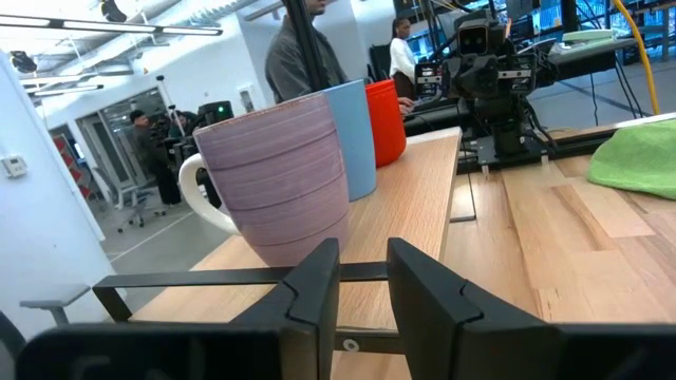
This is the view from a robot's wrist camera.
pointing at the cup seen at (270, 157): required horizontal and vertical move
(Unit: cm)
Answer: 4.6 left and 0.9 up
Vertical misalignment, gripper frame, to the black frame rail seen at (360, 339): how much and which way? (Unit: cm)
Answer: 6.2 down
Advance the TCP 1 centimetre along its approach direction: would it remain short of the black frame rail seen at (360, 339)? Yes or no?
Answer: yes
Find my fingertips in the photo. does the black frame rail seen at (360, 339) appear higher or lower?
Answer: lower
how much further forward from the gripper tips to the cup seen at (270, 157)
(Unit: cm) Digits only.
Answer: 8.2
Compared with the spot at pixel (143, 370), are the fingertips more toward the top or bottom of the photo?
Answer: top
